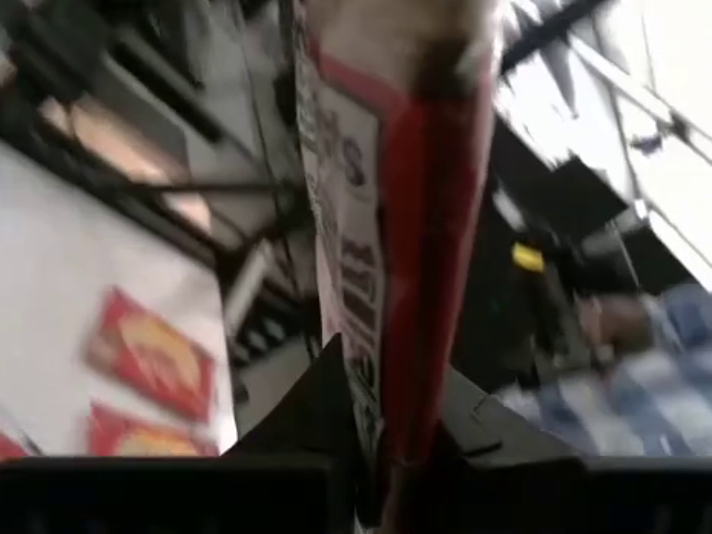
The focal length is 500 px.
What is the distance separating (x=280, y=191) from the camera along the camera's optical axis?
2.290 feet

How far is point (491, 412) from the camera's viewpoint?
7.0 centimetres

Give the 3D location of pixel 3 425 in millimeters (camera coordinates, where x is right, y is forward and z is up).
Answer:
(-274, 365, -124)

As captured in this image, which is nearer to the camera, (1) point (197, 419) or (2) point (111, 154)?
(1) point (197, 419)

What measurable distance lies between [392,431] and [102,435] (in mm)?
449

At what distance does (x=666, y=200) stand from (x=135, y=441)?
299.5 centimetres

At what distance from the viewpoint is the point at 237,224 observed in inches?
34.74

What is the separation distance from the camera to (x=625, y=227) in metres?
2.025

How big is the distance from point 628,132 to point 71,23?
321.7 cm

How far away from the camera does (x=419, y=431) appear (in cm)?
6.9

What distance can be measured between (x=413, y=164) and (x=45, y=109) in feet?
2.116

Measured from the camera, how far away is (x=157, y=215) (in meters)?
0.694

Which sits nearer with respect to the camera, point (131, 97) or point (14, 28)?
point (14, 28)

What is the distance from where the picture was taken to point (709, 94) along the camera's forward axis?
8.941 feet

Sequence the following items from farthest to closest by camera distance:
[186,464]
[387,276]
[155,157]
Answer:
[155,157] > [387,276] > [186,464]

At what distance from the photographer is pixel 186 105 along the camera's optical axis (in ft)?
3.028

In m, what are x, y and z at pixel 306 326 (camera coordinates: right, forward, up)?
(-0.096, 0.935, -0.112)

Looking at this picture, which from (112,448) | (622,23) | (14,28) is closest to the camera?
(112,448)

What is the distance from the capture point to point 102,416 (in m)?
0.443

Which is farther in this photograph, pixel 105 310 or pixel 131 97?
pixel 131 97

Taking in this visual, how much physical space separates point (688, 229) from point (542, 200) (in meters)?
0.901

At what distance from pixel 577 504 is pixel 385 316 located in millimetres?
33

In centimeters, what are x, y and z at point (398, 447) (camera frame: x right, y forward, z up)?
(0.6, 7.0, -2.5)
